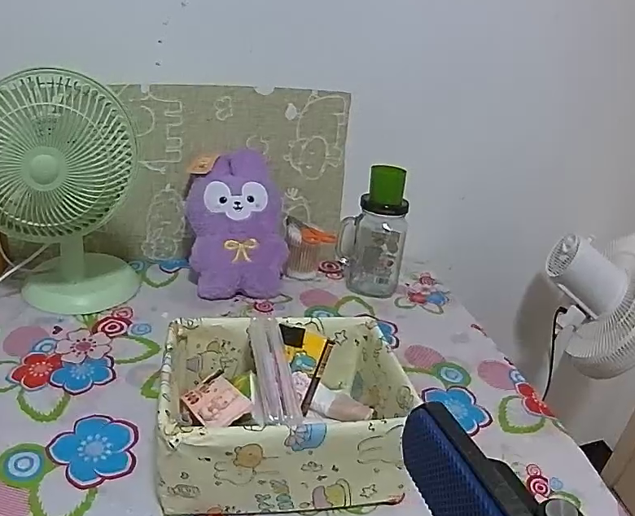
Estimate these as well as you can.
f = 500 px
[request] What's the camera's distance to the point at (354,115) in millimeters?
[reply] about 783 mm
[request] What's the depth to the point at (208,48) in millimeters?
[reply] about 686 mm
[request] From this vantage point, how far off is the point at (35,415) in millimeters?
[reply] about 414 mm
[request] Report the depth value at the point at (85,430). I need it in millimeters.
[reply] about 413 mm
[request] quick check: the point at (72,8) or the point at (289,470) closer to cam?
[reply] the point at (289,470)
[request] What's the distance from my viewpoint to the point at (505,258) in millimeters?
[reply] about 962 mm
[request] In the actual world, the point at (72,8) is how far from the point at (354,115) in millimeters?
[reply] about 466 mm
